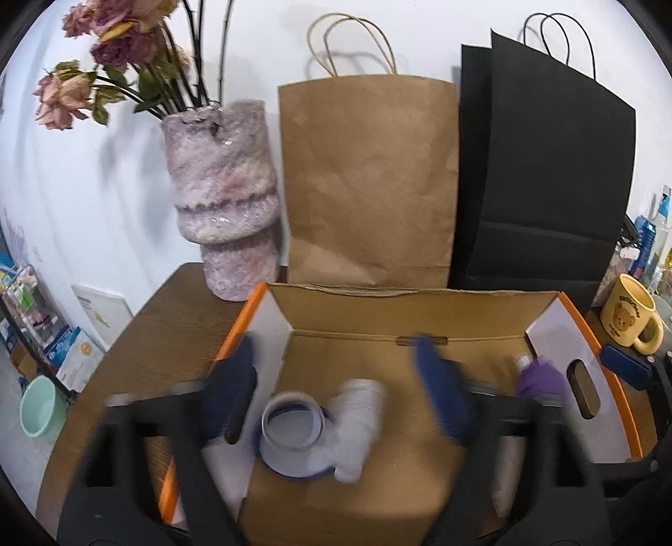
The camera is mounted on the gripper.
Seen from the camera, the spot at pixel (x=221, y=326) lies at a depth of 27.9 centimetres.
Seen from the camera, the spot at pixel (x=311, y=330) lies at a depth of 26.5 centimetres.
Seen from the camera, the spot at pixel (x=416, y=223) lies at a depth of 26.8 centimetres.
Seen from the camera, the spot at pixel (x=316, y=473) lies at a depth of 13.7 centimetres.
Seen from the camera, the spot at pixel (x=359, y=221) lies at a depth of 28.2 centimetres.
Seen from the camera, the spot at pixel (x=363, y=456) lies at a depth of 14.7 centimetres.
